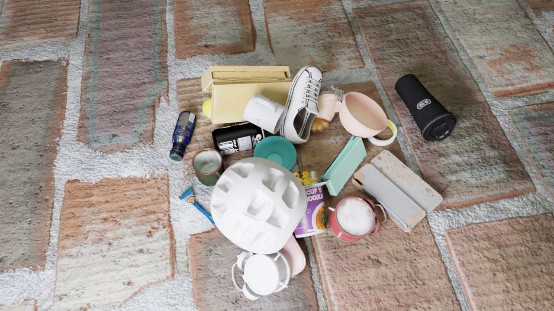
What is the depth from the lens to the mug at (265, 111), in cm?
110.5
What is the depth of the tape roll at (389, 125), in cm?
120.9
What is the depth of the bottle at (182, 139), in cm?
119.4
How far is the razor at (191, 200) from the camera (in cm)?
109.3
